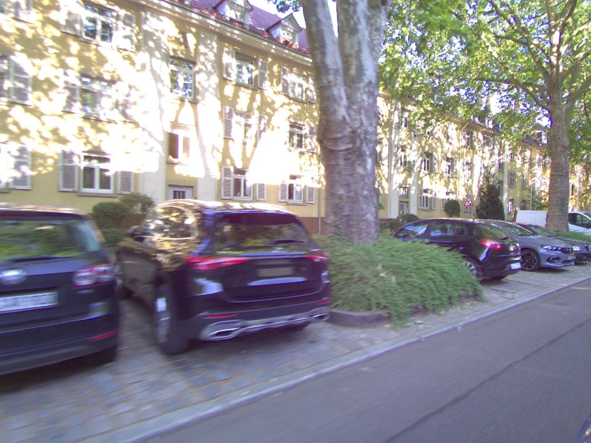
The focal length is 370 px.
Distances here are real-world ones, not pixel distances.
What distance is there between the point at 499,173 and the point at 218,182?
83.0 feet

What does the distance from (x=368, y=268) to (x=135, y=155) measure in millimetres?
13550

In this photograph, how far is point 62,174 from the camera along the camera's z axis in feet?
47.9

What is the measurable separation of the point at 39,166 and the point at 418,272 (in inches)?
564

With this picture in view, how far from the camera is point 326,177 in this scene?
7170mm

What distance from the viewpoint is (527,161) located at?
42.6 metres

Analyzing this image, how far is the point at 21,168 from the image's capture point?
545 inches

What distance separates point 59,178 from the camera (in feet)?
47.7

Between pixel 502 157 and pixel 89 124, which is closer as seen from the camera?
pixel 89 124

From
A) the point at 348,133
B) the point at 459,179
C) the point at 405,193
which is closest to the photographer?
the point at 348,133

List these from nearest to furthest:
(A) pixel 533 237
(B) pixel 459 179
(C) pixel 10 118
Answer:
1. (A) pixel 533 237
2. (C) pixel 10 118
3. (B) pixel 459 179

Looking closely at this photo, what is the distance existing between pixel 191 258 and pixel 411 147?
2706 centimetres

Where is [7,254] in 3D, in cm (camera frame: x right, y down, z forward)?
(-232, 26, 314)

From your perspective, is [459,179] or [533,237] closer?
[533,237]

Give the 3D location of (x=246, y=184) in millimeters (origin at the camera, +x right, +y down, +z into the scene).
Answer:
(-2603, -1908, 20234)

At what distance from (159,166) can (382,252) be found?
1307 cm

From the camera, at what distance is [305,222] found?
177 inches

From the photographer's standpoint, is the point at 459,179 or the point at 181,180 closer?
the point at 181,180

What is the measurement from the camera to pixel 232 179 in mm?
23023

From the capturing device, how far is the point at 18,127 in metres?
13.8

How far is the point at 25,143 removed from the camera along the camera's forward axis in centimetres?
1388

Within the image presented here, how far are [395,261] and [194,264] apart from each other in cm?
331

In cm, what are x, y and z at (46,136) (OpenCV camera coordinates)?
(-924, -304, 1432)
